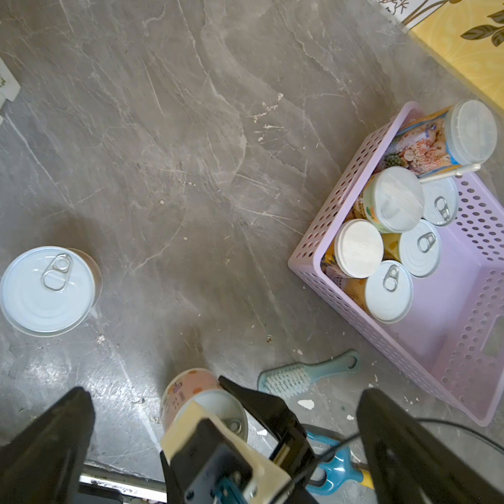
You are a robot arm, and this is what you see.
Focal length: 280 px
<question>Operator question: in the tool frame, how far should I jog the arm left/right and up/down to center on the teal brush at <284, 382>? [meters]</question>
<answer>Aligning the claw with the teal brush at <284, 382> in the end effector's frame takes 0.083 meters to the right and 0.226 meters down.</answer>
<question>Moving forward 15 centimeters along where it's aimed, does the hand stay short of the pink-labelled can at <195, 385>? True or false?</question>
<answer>False</answer>
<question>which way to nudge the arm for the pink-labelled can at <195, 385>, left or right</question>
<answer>Left for the pink-labelled can at <195, 385>.</answer>
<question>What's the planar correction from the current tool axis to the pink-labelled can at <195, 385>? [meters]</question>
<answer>Move 0.024 meters to the left and 0.143 meters down.</answer>
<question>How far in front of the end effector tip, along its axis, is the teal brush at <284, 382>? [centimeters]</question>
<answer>18.8 centimeters from the fingertips.</answer>
